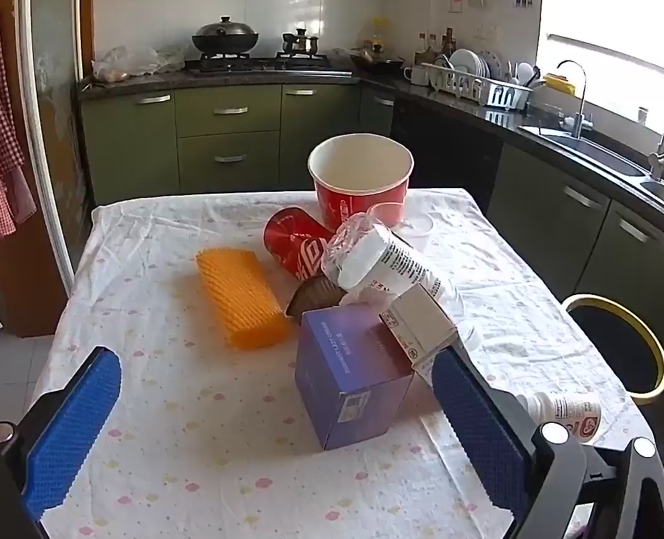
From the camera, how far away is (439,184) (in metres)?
1.36

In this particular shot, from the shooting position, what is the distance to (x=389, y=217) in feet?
1.46

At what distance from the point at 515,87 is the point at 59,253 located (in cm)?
178.7

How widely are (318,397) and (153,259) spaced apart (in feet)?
0.94

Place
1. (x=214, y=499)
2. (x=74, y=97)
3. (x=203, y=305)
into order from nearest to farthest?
1. (x=214, y=499)
2. (x=203, y=305)
3. (x=74, y=97)

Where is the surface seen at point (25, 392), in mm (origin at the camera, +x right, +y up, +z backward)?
(-972, -429, -905)

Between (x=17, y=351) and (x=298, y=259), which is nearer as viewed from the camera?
(x=298, y=259)

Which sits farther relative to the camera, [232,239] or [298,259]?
[232,239]

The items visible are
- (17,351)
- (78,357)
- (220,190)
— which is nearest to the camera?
(78,357)

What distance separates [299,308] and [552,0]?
179.3 cm

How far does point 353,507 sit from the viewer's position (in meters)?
0.23

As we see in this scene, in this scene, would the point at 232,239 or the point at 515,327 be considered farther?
the point at 232,239

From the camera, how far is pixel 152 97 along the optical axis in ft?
4.30

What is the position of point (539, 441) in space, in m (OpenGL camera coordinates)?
(0.046, -0.037, -0.068)

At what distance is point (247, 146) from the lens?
1603 mm

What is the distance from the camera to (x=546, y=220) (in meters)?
0.96

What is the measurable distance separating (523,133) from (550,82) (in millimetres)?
603

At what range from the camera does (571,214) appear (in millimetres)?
875

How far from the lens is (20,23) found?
1.793 feet

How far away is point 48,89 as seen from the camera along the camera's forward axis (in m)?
0.86

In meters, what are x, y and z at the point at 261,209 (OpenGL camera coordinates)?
(-0.101, 0.086, -0.539)

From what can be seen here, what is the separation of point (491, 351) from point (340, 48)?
2127mm

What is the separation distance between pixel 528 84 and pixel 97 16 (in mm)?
2077
